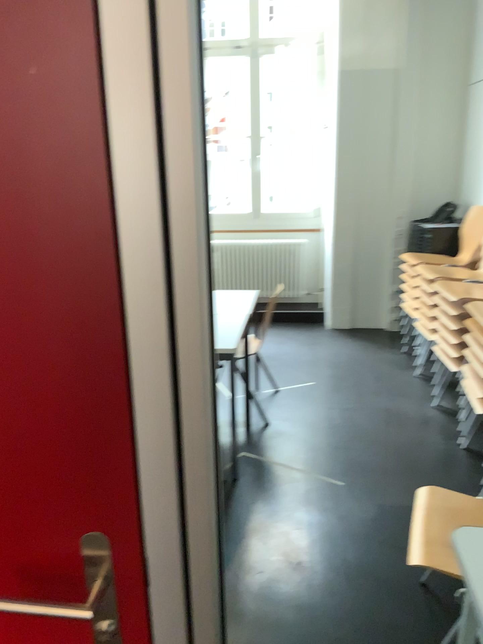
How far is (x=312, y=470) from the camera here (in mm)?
2740

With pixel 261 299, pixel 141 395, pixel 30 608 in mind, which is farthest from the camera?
pixel 261 299

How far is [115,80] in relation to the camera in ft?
1.80

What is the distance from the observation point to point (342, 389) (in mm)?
2307

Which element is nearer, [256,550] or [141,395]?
[141,395]

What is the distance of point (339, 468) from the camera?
276cm

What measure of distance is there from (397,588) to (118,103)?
210cm

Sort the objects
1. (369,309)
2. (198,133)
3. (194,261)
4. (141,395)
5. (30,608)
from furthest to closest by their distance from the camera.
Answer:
(369,309) > (30,608) > (141,395) > (194,261) > (198,133)

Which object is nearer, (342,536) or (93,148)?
(93,148)

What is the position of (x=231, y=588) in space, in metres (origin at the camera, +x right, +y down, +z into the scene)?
(-0.04, 1.07, 2.10)

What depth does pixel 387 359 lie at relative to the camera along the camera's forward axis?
7.50ft

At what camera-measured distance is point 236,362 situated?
1.52 metres

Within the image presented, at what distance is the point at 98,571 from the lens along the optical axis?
701 mm

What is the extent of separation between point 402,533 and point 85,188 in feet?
7.41

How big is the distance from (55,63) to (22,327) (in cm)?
30

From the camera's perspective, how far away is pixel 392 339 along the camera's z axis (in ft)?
7.46

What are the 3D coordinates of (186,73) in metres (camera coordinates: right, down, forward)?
(-0.05, -0.24, 0.53)

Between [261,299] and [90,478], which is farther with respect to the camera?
[261,299]

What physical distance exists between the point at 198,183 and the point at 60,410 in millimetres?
331

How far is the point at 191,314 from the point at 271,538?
2.00 meters

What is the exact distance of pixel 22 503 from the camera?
0.71 meters

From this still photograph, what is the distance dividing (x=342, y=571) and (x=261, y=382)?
1.03 m

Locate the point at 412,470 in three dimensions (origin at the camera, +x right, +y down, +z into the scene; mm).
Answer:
(840, 758, 2617)
